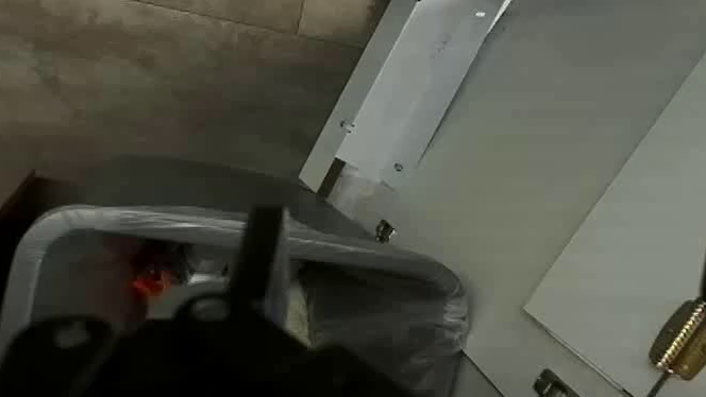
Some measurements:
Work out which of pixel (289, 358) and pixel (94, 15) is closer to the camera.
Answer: pixel (289, 358)
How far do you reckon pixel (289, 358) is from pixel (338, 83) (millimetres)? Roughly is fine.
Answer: 1095
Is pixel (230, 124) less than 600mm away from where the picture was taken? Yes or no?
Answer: no
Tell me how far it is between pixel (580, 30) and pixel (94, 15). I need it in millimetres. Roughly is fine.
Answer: 651
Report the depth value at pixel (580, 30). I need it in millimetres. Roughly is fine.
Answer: 873
